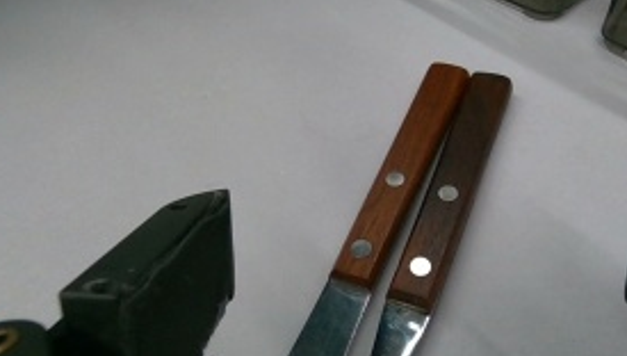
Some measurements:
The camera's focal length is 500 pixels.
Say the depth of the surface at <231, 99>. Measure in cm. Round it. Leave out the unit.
20

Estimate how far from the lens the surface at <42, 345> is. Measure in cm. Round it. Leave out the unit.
6

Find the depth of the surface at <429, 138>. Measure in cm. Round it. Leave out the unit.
16

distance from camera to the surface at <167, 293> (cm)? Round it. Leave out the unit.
7

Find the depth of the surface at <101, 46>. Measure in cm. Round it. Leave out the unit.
24

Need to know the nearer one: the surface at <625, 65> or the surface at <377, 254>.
surface at <377, 254>

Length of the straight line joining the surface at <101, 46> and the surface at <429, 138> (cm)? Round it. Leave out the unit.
17

